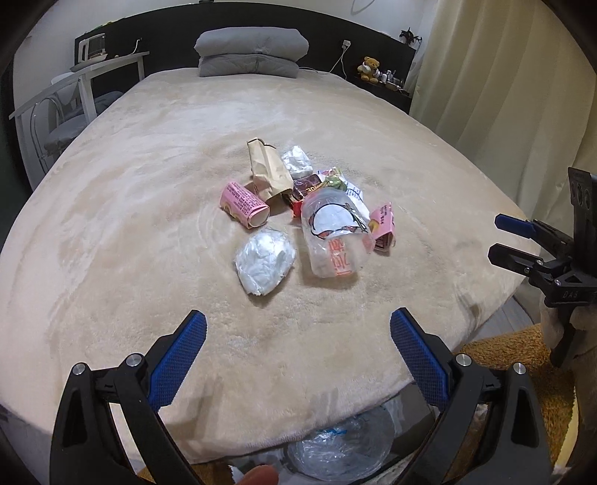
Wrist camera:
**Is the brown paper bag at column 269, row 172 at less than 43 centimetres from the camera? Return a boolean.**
true

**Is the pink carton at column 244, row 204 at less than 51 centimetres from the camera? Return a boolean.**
true

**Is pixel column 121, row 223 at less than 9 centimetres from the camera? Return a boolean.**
false

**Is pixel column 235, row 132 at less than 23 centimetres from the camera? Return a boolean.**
false

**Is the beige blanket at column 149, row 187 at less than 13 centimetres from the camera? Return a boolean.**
false

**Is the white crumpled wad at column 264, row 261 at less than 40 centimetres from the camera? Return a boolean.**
true

